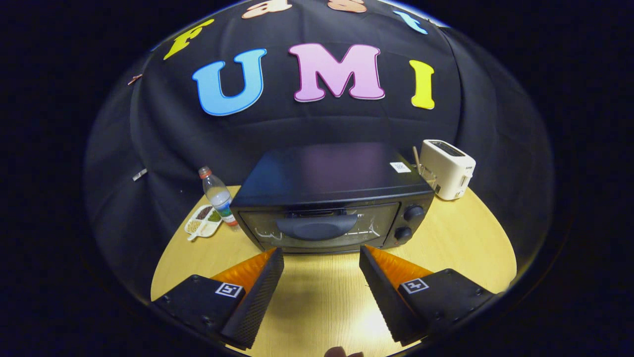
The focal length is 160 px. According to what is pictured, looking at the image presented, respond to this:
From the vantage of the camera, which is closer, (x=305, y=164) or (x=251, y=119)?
(x=305, y=164)

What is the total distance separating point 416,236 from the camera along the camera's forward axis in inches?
13.16

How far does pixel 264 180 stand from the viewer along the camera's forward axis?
0.889 feet

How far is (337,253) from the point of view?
312 mm

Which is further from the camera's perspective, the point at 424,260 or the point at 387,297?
the point at 424,260

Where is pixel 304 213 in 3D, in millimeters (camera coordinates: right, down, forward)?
(-23, 46, 223)

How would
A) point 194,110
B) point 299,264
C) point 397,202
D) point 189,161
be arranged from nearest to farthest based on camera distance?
1. point 397,202
2. point 299,264
3. point 194,110
4. point 189,161

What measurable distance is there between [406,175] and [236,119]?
0.613 m

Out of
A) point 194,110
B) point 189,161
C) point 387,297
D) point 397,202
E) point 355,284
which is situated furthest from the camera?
point 189,161

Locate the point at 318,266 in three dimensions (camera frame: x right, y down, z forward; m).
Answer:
(-0.006, 0.194, 0.298)

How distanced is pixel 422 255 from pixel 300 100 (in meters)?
0.662

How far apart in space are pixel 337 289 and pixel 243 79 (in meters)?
0.764

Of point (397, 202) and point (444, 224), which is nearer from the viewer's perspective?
point (397, 202)

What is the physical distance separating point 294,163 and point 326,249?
20.2cm

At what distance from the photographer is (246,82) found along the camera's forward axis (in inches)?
16.92

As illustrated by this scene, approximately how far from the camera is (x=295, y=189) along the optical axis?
242 mm

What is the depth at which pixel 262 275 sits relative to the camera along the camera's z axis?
0.090 meters

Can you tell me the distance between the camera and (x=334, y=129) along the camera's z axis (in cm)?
60.7

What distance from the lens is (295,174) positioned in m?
0.278

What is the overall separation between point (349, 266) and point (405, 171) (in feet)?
0.785

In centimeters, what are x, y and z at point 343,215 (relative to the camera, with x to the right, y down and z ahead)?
(3.2, 5.0, 22.2)

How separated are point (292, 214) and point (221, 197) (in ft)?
0.743

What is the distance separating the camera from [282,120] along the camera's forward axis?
1.834ft
